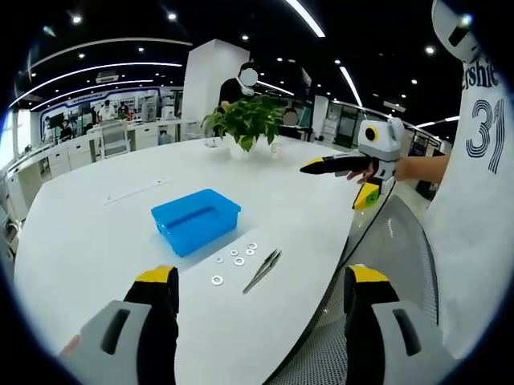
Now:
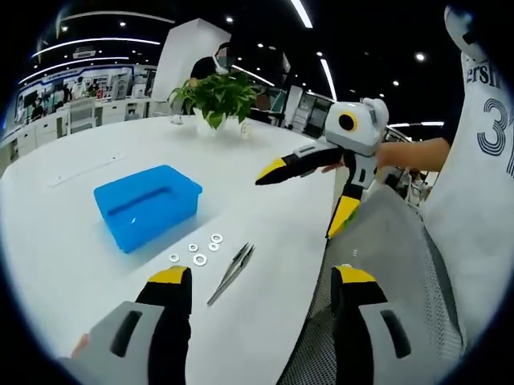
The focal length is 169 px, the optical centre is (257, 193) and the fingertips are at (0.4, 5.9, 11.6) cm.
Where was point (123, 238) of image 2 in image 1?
[179, 245]
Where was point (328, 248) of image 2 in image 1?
[346, 249]
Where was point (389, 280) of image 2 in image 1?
[401, 279]
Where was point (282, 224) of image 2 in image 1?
[307, 233]
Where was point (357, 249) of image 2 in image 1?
[372, 252]
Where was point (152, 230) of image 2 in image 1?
[202, 239]
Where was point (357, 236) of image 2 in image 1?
[372, 240]
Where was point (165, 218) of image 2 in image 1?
[213, 231]
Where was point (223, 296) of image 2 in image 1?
[254, 288]
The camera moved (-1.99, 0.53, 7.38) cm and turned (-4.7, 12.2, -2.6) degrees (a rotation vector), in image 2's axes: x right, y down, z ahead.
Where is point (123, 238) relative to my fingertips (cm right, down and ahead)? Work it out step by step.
Match in image 1: (179, 245)
Lens distortion: too large to triangulate
Depth ≈ 15.8 cm
Right of the camera ≈ -17.0 cm
Down from the camera ≈ 5.8 cm
From the fingertips = (right, down, depth) - fingertips = (-17.0, 5.8, 15.8) - (0.4, 5.9, 11.6) = (-17.4, -0.1, 4.2) cm
Would closing now pinch that exact spot? no
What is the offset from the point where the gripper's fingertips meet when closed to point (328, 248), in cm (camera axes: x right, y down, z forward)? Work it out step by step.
Match in image 1: (346, 249)
Lens distortion: too large to triangulate
Depth ≈ 31.0 cm
Right of the camera ≈ 14.5 cm
Down from the camera ≈ 11.2 cm
From the fingertips = (right, down, depth) - fingertips = (14.5, 11.2, 31.0) - (0.4, 5.9, 11.6) = (14.1, 5.3, 19.4) cm
Would closing now pinch that exact spot? no
